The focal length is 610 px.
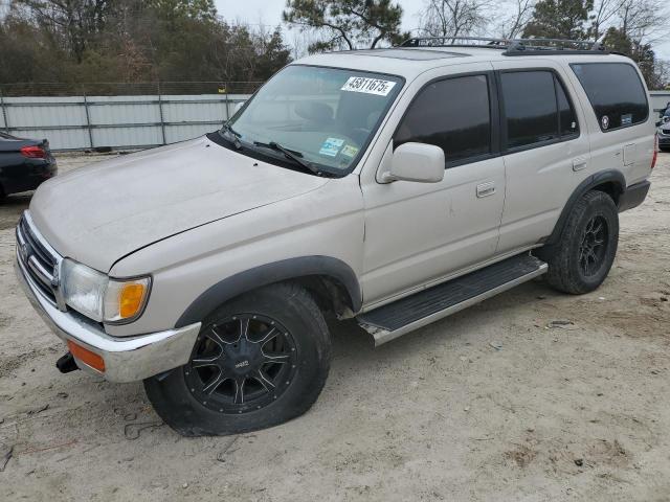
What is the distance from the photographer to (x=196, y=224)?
9.19 feet

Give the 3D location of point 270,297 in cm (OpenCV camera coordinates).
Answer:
(-32, 24, 306)

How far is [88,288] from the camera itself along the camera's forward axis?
8.78ft

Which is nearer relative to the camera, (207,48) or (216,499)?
(216,499)

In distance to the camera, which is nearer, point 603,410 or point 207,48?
point 603,410

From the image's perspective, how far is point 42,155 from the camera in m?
8.62

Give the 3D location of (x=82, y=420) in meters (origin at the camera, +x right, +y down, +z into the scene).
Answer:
(-1.40, 0.94, 3.35)

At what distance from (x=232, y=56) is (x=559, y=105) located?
110 feet

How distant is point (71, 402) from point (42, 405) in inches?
6.2

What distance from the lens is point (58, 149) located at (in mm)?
17469

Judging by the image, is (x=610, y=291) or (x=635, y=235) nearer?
(x=610, y=291)

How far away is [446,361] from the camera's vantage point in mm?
4039

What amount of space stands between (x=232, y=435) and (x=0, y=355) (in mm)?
1960

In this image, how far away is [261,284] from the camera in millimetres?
2939

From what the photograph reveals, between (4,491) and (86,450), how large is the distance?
41 cm

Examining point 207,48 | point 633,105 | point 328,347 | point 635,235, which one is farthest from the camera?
point 207,48

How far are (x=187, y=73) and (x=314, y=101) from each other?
32708mm

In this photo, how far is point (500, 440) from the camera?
319cm

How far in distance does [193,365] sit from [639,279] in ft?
14.3

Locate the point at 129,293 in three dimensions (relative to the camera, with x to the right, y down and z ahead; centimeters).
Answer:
(-88, 18, 261)

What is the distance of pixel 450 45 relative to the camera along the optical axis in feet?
15.8

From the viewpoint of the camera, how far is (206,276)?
109 inches

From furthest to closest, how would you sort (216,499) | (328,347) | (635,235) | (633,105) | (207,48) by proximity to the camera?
(207,48)
(635,235)
(633,105)
(328,347)
(216,499)
